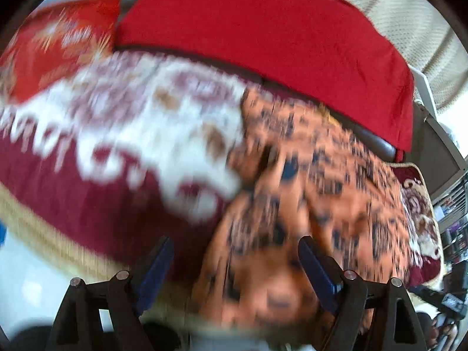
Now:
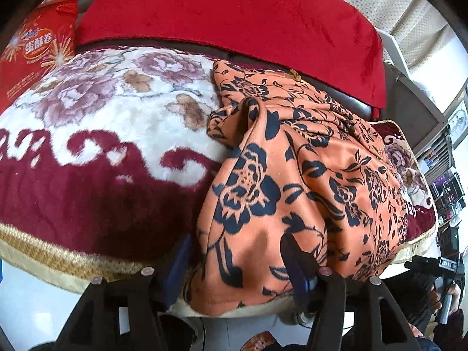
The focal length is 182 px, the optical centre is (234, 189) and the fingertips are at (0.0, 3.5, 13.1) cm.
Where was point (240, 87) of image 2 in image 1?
[265, 124]
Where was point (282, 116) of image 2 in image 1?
[301, 160]
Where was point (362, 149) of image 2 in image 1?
[376, 198]
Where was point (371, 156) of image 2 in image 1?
[383, 206]
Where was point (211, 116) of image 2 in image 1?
[232, 148]
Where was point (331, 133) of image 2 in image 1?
[348, 180]
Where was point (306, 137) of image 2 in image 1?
[321, 186]
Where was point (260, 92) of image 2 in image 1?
[285, 132]
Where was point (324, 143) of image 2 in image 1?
[337, 192]
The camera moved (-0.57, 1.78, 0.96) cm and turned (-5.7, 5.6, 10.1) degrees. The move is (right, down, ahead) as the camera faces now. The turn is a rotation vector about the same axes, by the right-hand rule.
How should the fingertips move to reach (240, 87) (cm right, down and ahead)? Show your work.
Same point in image 1: (265, 124)
Lens distortion: too large to triangulate
Depth by eye ≈ 23.5 cm
Right of the camera ≈ 1.0 cm
Down from the camera ≈ -14.8 cm
Offset = (right, down, depth) − fingertips = (1.0, -14.8, 23.5) − (0.0, 3.5, 13.1) = (1.0, -18.3, 10.4) cm
Between the fingers? no
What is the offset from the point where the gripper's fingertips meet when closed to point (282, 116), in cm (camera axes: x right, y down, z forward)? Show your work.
Same point in image 1: (301, 160)
Lens distortion: too large to triangulate
Depth by eye ≈ 20.4 cm
Right of the camera ≈ 5.9 cm
Down from the camera ≈ -8.9 cm
Offset = (right, down, depth) − fingertips = (5.9, -8.9, 20.4) − (0.0, 3.5, 13.1) = (5.9, -12.4, 7.3) cm
Between the fingers? no
